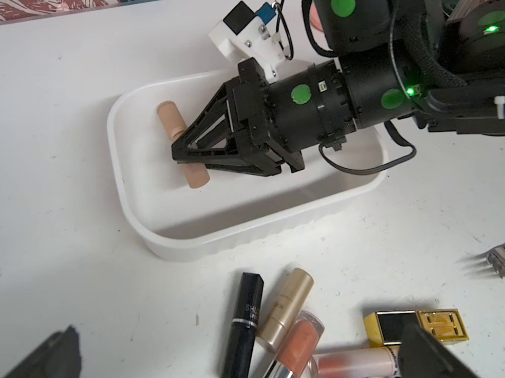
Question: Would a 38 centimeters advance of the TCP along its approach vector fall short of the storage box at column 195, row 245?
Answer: no

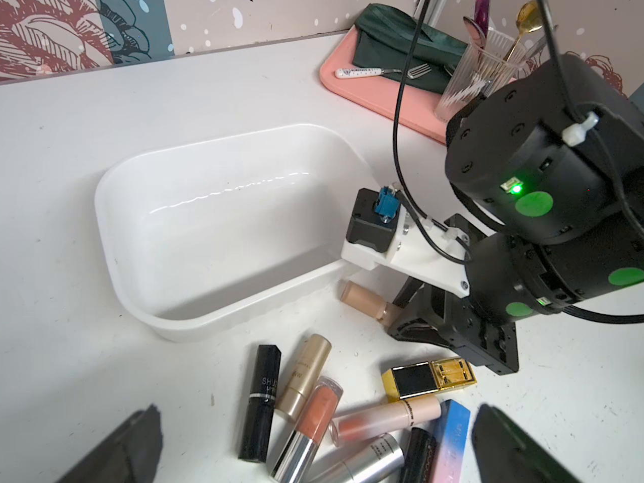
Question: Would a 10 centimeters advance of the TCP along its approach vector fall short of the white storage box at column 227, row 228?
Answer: yes

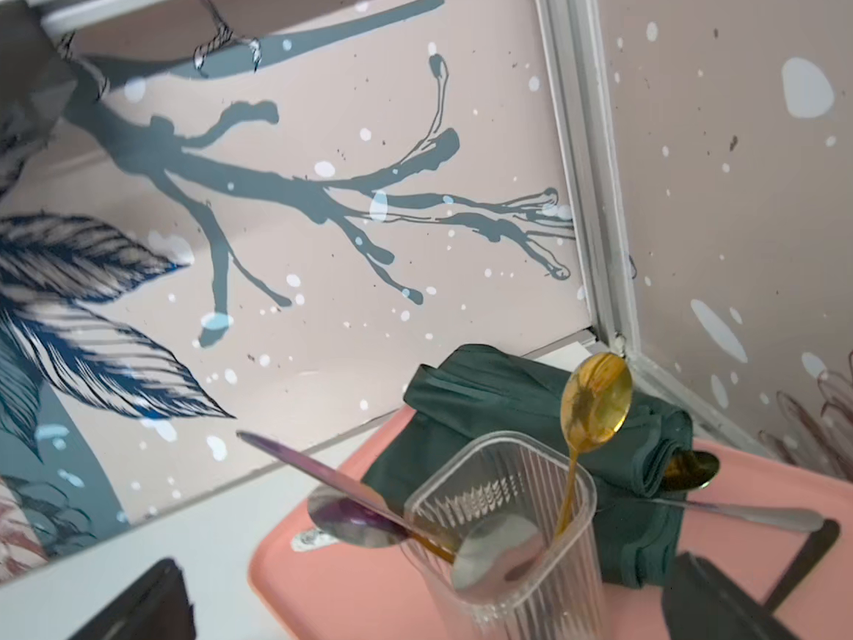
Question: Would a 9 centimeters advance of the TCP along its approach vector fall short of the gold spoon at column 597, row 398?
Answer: yes

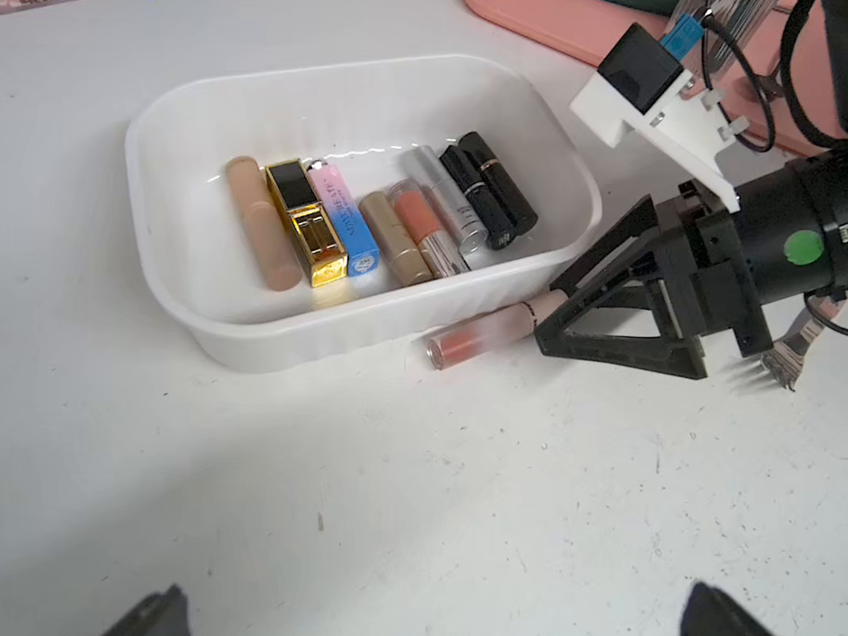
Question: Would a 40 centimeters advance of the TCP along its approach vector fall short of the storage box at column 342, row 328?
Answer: no

